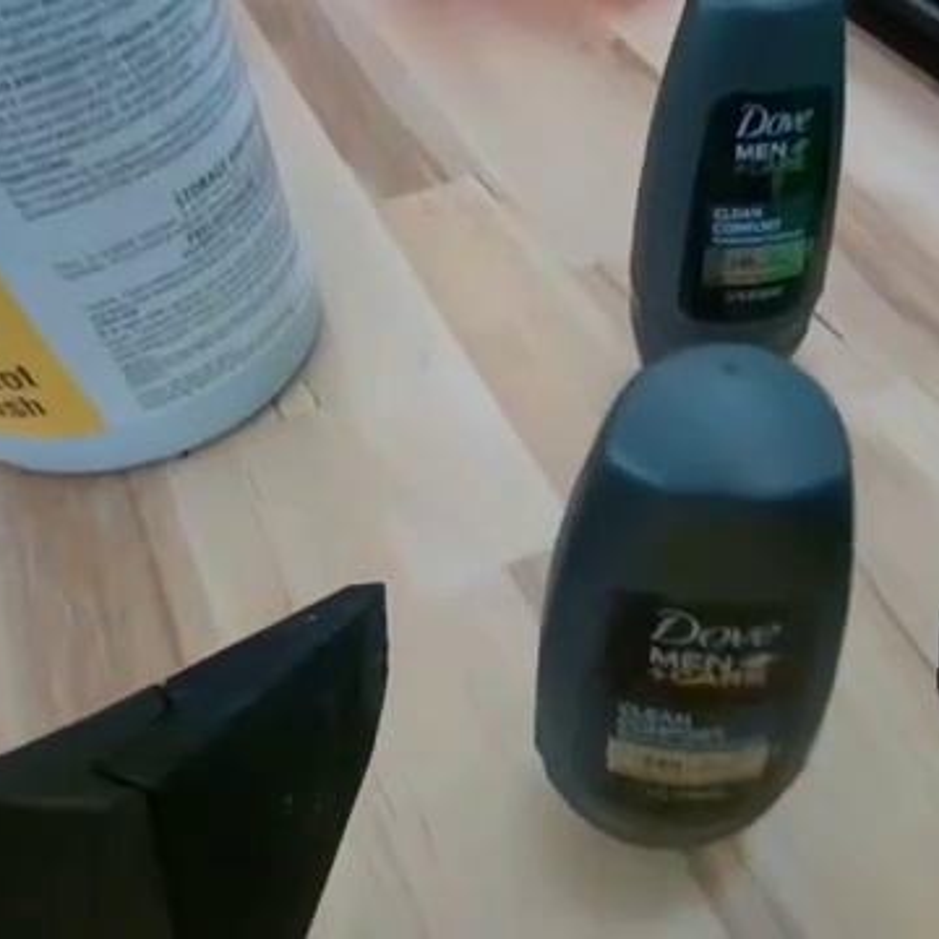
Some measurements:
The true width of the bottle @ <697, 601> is 0.038 meters.
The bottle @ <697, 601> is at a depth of 0.101 meters.
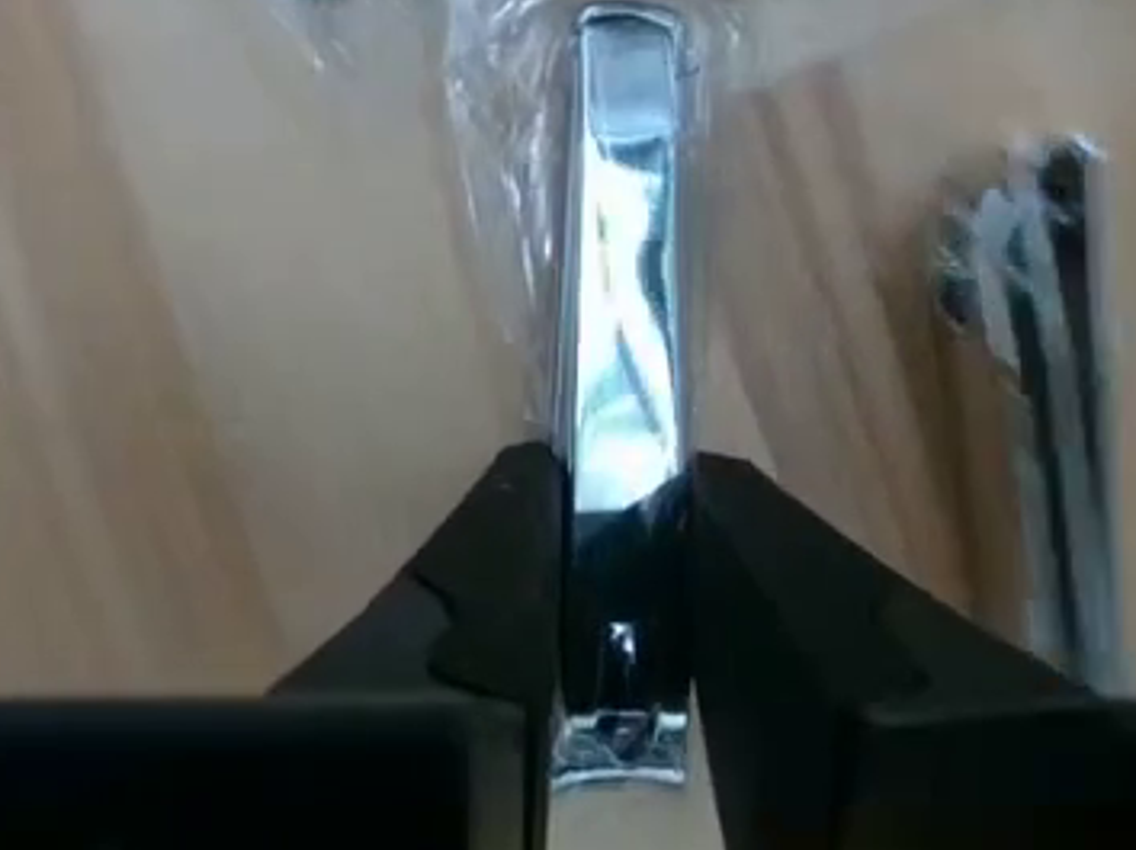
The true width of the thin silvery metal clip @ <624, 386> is 0.012 meters.
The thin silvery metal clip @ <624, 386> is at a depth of 0.097 meters.
